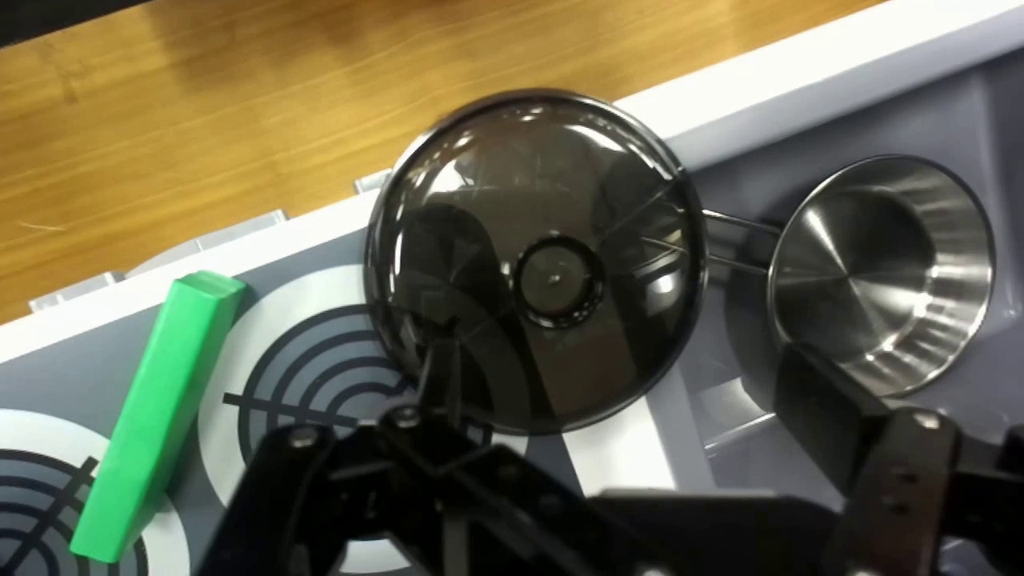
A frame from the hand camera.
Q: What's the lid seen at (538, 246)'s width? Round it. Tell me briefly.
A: The true width of the lid seen at (538, 246) is 12 centimeters.
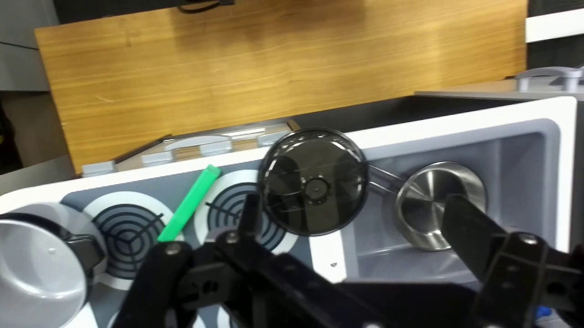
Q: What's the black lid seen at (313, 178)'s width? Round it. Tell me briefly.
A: The true width of the black lid seen at (313, 178) is 12 centimeters.
